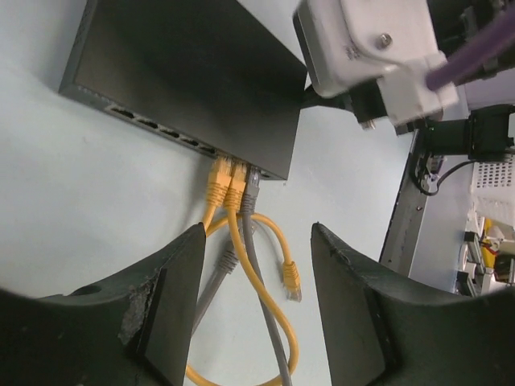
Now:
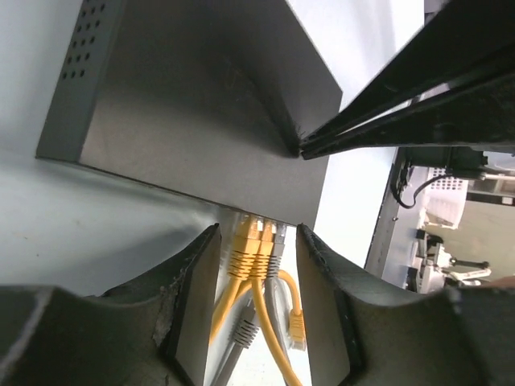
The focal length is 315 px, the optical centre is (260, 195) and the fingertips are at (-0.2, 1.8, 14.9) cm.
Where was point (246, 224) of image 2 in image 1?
[217, 161]
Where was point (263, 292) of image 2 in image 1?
[240, 225]
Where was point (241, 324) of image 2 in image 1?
[225, 253]
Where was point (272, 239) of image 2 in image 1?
[244, 179]
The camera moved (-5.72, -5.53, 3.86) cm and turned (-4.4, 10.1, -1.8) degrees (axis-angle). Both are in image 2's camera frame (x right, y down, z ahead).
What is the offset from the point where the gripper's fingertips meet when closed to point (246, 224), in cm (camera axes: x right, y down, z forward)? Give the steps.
Match in image 1: (217, 161)
Lens distortion: small
Corrected for the turn = (217, 161) rotated by (4.4, -10.1, 1.8) degrees = (159, 132)
Shift in y = 132 - 224 = -92 px
Pixels from centre = 132 - 195 = -63 px
Depth = (focal length × move down - pixels from centre × move ahead) / shift = (315 × (-5.53) - (-63) × 3.86) / (-92) = (-1741.95 - (-243.18)) / (-92) = -1498.77 / (-92) = 16.3 cm
Right of the camera = (x - centre x) × depth / focal length = (246 - 260) × 16.3 / 315 = -0.7 cm
Down from the camera = (y - centre y) × depth / focal length = (224 - 195) × 16.3 / 315 = 1.5 cm
Offset = (right, down, depth) - fingertips = (-0.7, 1.5, 16.3) - (-0.2, 1.8, 14.9) = (-0.5, -0.3, 1.4) cm
If I closed now, would that point be between the fingertips? maybe
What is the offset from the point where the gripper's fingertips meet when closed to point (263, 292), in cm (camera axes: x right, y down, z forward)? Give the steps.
Match in image 1: (240, 225)
Lens distortion: small
Corrected for the turn = (240, 225) rotated by (4.4, -10.1, 1.8) degrees = (183, 200)
Shift in y = 200 - 292 = -92 px
Pixels from centre = 200 - 195 = 5 px
Depth = (focal length × move down - pixels from centre × move ahead) / shift = (315 × (-5.53) - 5 × 3.86) / (-92) = (-1741.95 - 19.3) / (-92) = -1761.25 / (-92) = 19.1 cm
Right of the camera = (x - centre x) × depth / focal length = (263 - 260) × 19.1 / 315 = 0.2 cm
Down from the camera = (y - centre y) × depth / focal length = (292 - 195) × 19.1 / 315 = 5.9 cm
Offset = (right, down, depth) - fingertips = (0.2, 5.9, 19.1) - (-0.2, 1.8, 14.9) = (0.4, 4.1, 4.2) cm
If I closed now, would that point be between the fingertips? no
